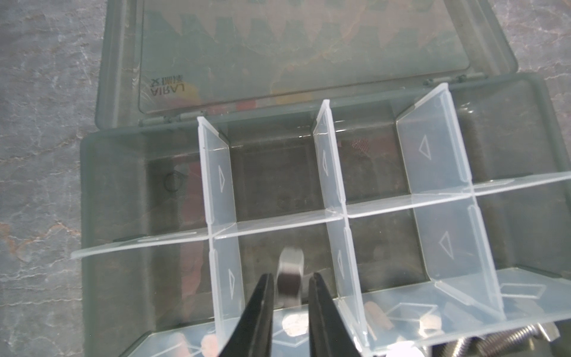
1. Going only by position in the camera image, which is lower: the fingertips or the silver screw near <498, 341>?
In the camera image, the silver screw near <498, 341> appears lower than the fingertips.
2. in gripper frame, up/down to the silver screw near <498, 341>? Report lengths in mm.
Around 75 mm down, I think.
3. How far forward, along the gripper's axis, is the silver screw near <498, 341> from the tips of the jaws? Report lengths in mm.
The silver screw near <498, 341> is 13 mm ahead.
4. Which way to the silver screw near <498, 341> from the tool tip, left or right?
Right, as far as I can tell.
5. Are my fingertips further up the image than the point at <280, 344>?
Yes.
